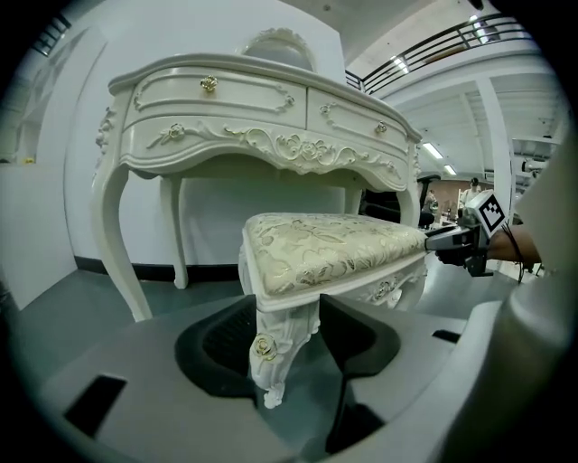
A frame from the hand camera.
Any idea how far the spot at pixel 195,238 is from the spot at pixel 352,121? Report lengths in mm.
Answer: Around 784 millimeters
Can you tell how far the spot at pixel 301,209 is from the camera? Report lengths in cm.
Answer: Around 74.7 centimeters
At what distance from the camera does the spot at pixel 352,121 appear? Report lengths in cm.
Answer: Around 27.2 centimeters
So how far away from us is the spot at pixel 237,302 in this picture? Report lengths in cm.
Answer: Around 8.1 centimeters
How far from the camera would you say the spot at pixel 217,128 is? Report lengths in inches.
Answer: Around 7.7 inches
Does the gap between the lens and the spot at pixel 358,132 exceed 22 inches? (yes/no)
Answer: No
